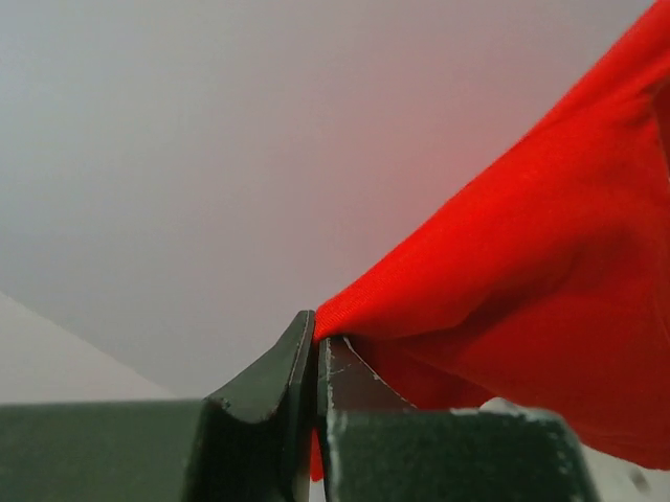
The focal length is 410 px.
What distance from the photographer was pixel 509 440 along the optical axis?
0.106 feet

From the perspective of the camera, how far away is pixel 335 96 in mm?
388

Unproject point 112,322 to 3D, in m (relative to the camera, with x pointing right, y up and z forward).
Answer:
(-0.284, -0.085, 0.501)

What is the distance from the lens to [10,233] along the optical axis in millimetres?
423

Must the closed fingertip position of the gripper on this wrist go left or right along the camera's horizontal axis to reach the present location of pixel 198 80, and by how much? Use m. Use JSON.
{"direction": "left", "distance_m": 0.123}

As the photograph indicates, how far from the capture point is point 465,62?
370 millimetres

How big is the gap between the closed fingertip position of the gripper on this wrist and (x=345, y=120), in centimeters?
29.9

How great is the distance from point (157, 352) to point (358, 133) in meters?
0.383

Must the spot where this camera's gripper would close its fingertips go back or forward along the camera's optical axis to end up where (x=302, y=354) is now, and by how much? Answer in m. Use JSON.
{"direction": "back", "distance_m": 0.046}

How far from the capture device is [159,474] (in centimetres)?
3.0

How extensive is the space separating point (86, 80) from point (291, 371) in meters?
0.387

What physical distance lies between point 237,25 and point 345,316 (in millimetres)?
329

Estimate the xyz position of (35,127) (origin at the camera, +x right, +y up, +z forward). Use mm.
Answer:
(-283, 118, 372)

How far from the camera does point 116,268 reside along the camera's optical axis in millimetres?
470

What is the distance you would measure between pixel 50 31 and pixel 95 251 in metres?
0.218

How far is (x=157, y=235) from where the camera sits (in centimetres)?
45.9

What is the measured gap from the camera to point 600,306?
149mm

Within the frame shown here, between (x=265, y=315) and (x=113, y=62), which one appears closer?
(x=113, y=62)

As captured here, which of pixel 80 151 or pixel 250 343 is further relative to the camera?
pixel 250 343

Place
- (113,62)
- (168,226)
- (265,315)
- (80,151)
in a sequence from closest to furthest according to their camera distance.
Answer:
(113,62) → (80,151) → (168,226) → (265,315)

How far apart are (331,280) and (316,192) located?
4.95 inches

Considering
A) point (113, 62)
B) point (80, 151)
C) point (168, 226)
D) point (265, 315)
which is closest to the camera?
point (113, 62)

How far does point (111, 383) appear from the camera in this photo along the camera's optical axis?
0.499 m

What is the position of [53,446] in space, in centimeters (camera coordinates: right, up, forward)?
(-2.2, -1.5, 3.1)

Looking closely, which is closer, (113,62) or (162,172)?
(113,62)

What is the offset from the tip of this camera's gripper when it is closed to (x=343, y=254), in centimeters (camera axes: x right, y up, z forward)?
(1.1, 2.4, 35.4)

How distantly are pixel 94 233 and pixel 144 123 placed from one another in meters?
0.141
